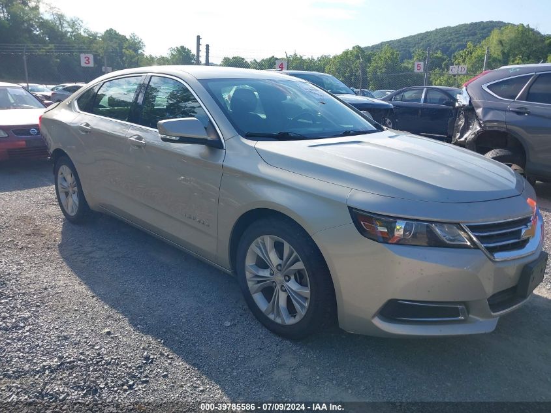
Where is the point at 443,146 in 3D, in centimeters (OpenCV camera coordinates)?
(126, -45, 353)

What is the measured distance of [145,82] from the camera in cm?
405

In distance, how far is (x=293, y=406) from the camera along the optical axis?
239cm

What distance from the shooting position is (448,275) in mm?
2370

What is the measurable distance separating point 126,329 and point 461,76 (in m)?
31.1

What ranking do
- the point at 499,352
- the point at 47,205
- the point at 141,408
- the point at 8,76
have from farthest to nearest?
the point at 8,76 → the point at 47,205 → the point at 499,352 → the point at 141,408

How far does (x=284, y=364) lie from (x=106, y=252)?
2.35 meters

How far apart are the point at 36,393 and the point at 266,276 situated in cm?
141

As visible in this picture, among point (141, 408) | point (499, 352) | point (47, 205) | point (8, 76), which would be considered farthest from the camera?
point (8, 76)

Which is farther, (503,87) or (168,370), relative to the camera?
(503,87)

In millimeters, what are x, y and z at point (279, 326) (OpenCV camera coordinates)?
(26, 748, 2939)

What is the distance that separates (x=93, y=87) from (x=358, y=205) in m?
3.52

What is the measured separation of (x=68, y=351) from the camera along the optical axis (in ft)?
9.22

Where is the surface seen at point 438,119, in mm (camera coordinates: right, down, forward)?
(4027, -2163, 11675)

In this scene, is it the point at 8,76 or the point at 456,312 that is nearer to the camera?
the point at 456,312

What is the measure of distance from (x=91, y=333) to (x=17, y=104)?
7510mm

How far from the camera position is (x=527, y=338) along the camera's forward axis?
3.02 meters

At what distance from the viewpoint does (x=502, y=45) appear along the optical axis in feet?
182

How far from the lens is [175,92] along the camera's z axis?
12.2ft

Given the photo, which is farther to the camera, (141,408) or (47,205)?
(47,205)

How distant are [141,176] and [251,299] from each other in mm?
1445

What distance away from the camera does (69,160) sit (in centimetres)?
486

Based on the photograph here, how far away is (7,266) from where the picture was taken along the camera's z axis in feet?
13.1
